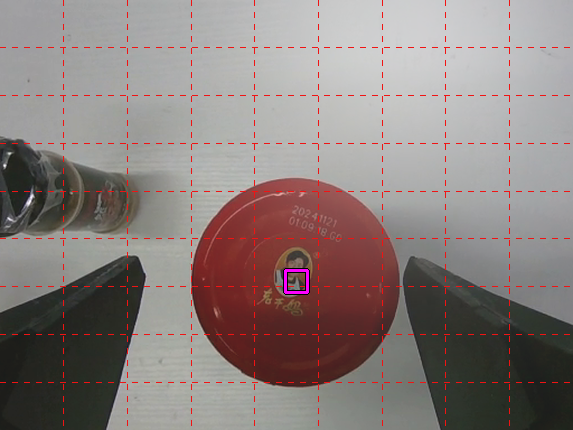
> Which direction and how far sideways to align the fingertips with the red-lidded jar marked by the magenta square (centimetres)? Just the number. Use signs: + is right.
+0.8
